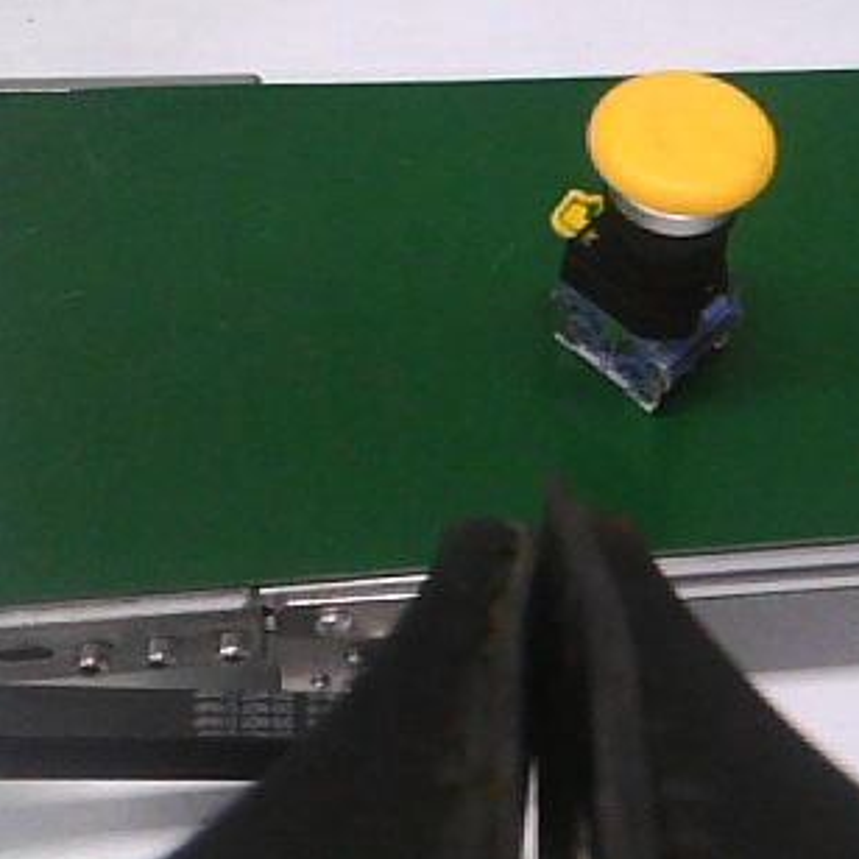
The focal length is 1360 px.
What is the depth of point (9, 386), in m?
0.314
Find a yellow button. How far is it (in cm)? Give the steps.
Position in the image: (679, 138)
Edges: (589, 142), (773, 142)
Apparent size = 773 - 589 = 184 px
True size: about 3.7 cm
Depth = focal length * true size / apparent size = 1360 * 3.7 / 184 = 27.3 cm
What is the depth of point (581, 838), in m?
0.097
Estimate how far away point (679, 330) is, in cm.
30.6
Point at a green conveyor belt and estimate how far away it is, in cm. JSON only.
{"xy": [238, 347], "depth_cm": 32.5}
